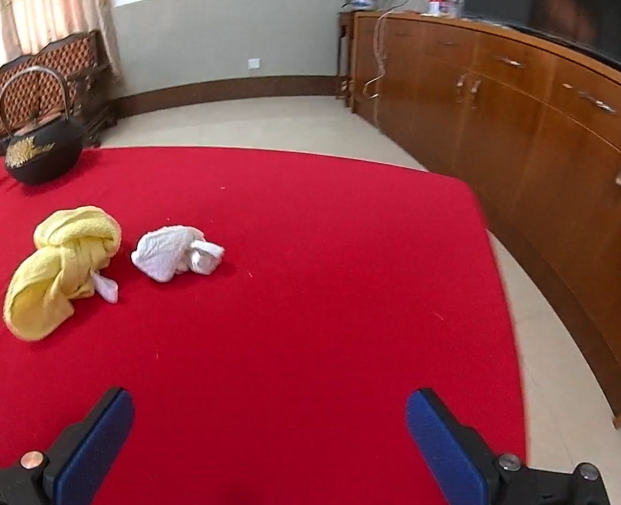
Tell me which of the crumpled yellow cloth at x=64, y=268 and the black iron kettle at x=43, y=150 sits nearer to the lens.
The crumpled yellow cloth
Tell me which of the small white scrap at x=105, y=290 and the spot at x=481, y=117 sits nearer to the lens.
The small white scrap at x=105, y=290
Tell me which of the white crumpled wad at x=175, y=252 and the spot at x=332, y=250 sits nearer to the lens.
The white crumpled wad at x=175, y=252
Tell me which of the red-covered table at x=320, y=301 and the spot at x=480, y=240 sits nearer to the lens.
The red-covered table at x=320, y=301
